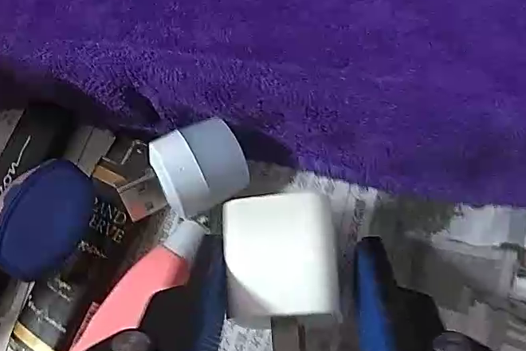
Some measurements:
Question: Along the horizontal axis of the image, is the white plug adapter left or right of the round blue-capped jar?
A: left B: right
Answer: B: right

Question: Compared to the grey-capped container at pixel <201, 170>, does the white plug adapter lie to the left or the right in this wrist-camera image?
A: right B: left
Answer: A: right

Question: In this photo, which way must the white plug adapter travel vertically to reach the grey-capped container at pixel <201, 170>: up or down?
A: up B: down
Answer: A: up

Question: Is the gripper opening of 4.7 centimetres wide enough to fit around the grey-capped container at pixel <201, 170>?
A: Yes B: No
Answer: A: Yes

